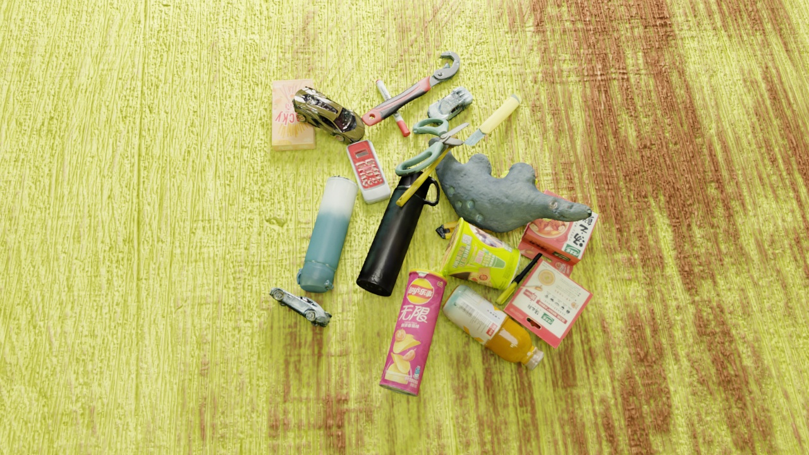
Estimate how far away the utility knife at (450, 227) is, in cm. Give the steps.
Edges: (441, 238), (491, 231)
True size across the view: about 9.6 cm
Size in pixels = sqrt((491 - 441)^2 + (238 - 231)^2) = 50 px
Focal length: about 580 px
Depth = focal length * true size / size in pixels = 580 * 9.6 / 50 = 111.4 cm
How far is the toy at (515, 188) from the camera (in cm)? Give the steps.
Edges: (436, 176), (591, 209)
True size across the view: about 29.4 cm
Size in pixels = sqrt((591 - 436)^2 + (209 - 176)^2) = 158 px
Depth = focal length * true size / size in pixels = 580 * 29.4 / 158 = 107.9 cm
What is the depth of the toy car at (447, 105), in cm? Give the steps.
Edges: (429, 117), (468, 91)
True size across the view: about 9.9 cm
Size in pixels = sqrt((468 - 429)^2 + (117 - 91)^2) = 47 px
Depth = focal length * true size / size in pixels = 580 * 9.9 / 47 = 122.2 cm
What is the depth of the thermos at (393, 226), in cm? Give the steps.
Edges: (429, 177), (370, 292)
True size across the view: about 24.0 cm
Size in pixels = sqrt((429 - 370)^2 + (292 - 177)^2) = 129 px
Depth = focal length * true size / size in pixels = 580 * 24.0 / 129 = 107.9 cm
